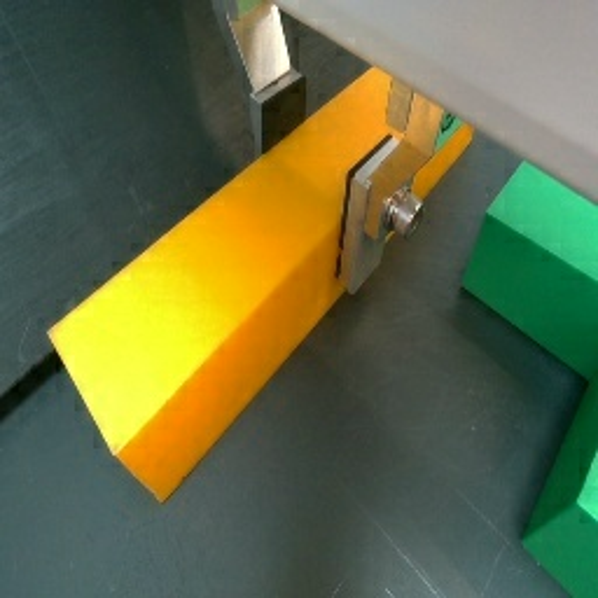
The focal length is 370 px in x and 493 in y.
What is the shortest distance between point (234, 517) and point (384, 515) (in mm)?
46

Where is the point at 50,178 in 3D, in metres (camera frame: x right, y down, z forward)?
(-0.089, -0.034, 0.134)

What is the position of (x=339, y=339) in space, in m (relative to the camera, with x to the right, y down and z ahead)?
(0.018, 0.011, 0.141)

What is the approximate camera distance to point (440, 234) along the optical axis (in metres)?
0.166

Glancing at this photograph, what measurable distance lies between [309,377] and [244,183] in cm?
5.7

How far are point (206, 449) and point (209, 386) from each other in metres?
0.027

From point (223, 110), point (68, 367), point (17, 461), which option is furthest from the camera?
point (223, 110)

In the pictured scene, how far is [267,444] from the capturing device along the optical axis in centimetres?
12.3

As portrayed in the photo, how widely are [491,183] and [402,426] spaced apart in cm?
11.4

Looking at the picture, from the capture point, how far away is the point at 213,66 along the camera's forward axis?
0.166m

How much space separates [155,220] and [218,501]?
8.9cm

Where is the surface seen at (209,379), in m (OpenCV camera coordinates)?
(-0.023, 0.016, 0.101)

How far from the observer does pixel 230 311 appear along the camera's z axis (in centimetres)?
10.3

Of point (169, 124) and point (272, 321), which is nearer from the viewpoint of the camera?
point (272, 321)

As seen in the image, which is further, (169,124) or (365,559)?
(169,124)

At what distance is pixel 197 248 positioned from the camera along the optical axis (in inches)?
4.45

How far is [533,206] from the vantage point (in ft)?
0.420

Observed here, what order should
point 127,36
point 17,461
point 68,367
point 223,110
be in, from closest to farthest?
point 68,367 → point 17,461 → point 127,36 → point 223,110

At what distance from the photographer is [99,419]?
8.9 centimetres

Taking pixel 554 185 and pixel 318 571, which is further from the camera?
pixel 554 185

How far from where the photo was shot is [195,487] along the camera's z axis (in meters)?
0.117

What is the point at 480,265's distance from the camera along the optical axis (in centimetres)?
13.9

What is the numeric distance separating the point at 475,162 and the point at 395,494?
0.462 feet
